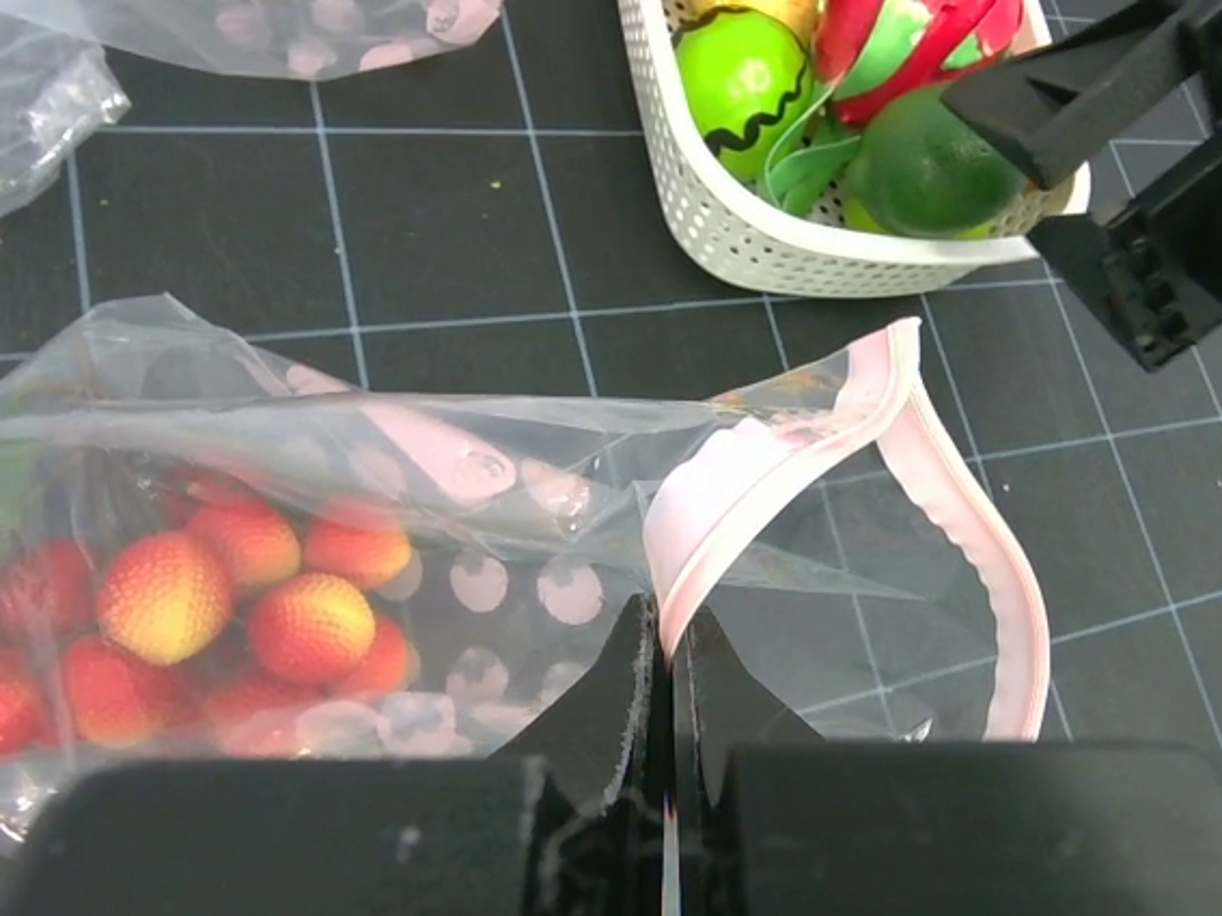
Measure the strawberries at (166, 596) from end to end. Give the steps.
Physical size: about 4.5 cm
Endpoints: (118, 645), (211, 552)
Size in pixels = sqrt((211 - 118)^2 + (645 - 552)^2) = 132 px
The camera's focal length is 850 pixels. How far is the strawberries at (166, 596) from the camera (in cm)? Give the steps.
Distance = focal length * physical size / size in pixels = 850 * 4.5 / 132 = 29.0 cm
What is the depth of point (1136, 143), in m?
0.610
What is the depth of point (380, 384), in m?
0.381
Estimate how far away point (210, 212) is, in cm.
37.7
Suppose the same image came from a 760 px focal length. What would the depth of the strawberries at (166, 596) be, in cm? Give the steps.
Distance = focal length * physical size / size in pixels = 760 * 4.5 / 132 = 25.9 cm
